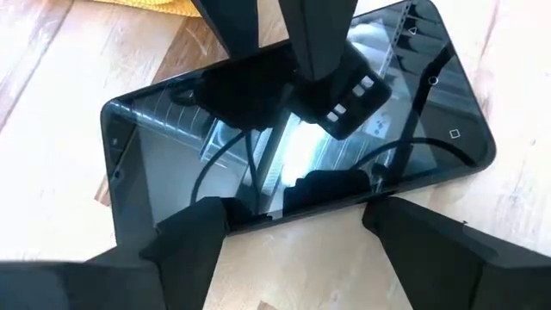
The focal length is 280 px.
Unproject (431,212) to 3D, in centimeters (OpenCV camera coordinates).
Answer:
(4.7, 1.7, 8.4)

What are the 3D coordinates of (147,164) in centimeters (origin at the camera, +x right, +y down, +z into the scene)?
(-5.5, 0.3, 11.8)

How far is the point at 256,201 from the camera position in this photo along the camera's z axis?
0.110 metres

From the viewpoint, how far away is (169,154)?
118 mm

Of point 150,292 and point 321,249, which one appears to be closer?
point 150,292

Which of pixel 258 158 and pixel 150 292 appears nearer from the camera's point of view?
pixel 150 292

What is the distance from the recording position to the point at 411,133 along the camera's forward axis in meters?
0.109

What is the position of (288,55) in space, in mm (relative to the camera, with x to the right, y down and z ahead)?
(5, -43, 117)

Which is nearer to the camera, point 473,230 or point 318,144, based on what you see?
point 473,230

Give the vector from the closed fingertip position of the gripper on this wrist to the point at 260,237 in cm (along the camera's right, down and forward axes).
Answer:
(-1.7, 1.3, 0.5)

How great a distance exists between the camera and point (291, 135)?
0.113 metres

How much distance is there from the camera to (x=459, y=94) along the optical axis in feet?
0.363

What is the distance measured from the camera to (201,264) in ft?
0.262

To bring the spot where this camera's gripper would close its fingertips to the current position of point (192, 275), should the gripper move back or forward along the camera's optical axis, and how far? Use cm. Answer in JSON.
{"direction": "back", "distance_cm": 3.5}

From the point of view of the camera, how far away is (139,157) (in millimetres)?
118

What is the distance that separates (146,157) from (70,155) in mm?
42

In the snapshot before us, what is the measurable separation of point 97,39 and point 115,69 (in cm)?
2.0

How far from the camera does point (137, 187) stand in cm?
11.7

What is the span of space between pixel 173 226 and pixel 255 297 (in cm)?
5.6

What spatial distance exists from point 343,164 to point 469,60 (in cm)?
7.3

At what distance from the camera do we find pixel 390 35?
0.115 m

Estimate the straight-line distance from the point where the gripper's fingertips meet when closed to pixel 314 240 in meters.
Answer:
0.016

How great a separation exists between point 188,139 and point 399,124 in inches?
3.38

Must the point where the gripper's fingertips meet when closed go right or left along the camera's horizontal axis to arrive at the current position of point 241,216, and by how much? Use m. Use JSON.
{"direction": "left", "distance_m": 0.024}

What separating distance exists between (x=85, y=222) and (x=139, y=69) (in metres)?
0.074
